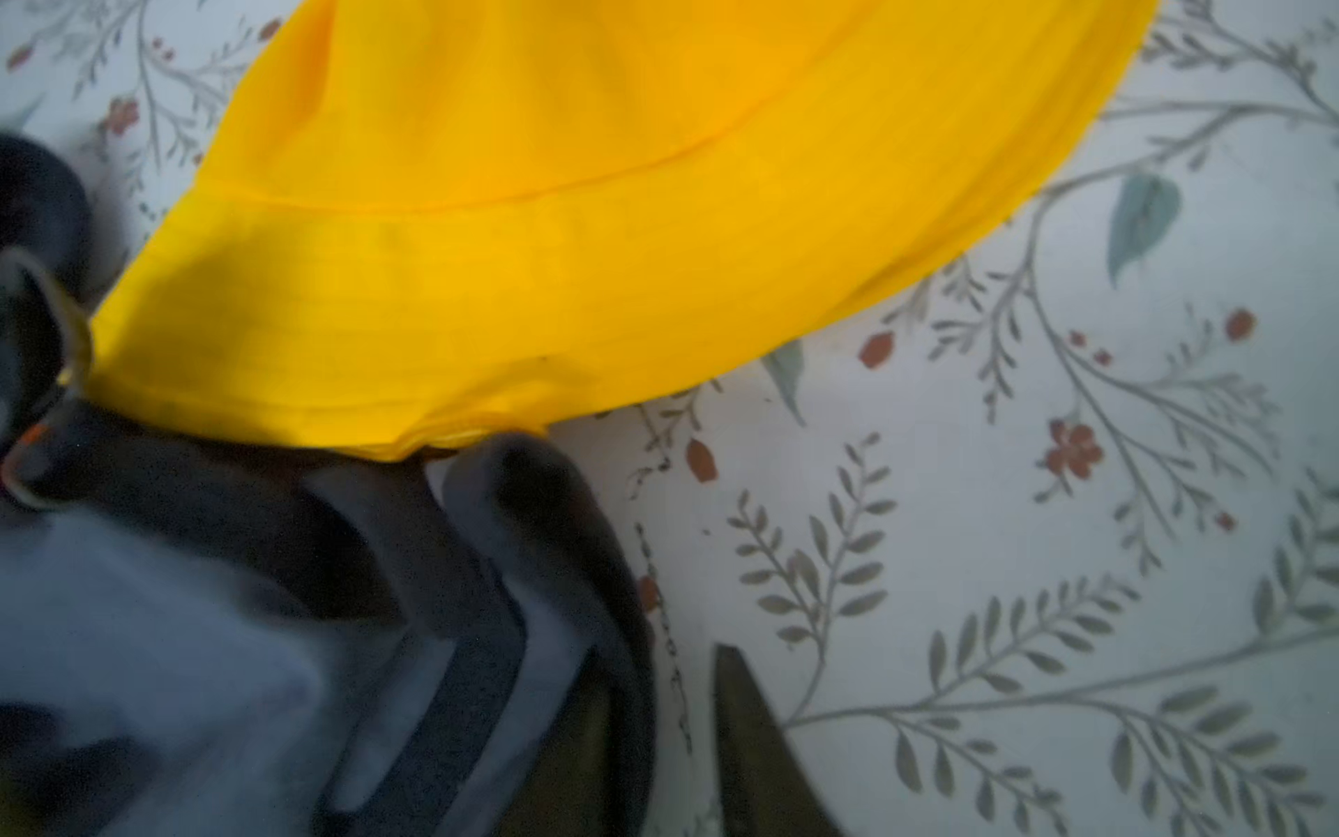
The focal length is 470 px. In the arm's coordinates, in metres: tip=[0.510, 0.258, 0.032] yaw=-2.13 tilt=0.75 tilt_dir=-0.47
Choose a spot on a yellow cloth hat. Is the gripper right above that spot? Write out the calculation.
Yellow cloth hat: at (518, 210)
Spot straight below the gripper: (670, 665)
Offset right in the picture ~ -0.035 m
Offset up in the picture ~ 0.095 m
Picture right, in the arm's axes = (cos(yaw), sin(yaw)) = (cos(-2.13), sin(-2.13)) = (-0.531, -0.848)
Picture up, in the arm's axes = (-sin(yaw), cos(yaw)) = (0.848, -0.531)
Move = offset right * picture right + offset up * picture up = -0.035 * (-0.531, -0.848) + 0.095 * (0.848, -0.531) = (0.099, -0.021) m
Target = tip + move = (0.510, 0.258) + (0.099, -0.021) = (0.609, 0.237) m
Distance to move = sqrt(0.099**2 + (-0.021)**2) = 0.101 m
Lined up (within 0.02 m)? 0.101 >= 0.02, so no
